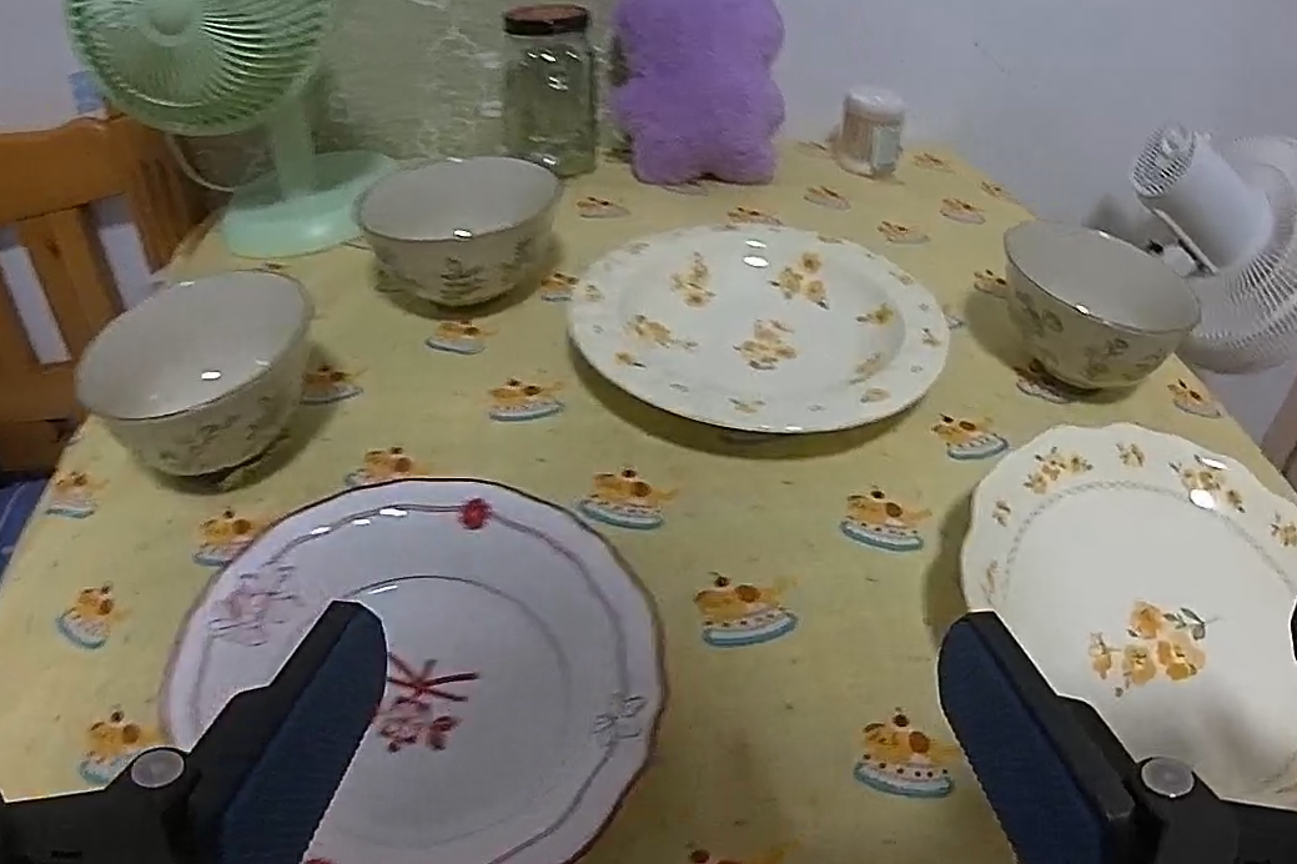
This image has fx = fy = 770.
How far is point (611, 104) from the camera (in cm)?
60.9
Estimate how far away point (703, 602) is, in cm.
29.8
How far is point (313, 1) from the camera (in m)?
0.398
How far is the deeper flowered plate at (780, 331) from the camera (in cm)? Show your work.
Real size: about 20.0 cm
Opposite edges: (572, 313), (948, 344)
Size in the image = sqrt((948 - 572)^2 + (344 - 313)^2) = 377 px
Distance from the camera = focal length * real size / size in the image = 770 * 20.0 / 377 = 40.8 cm
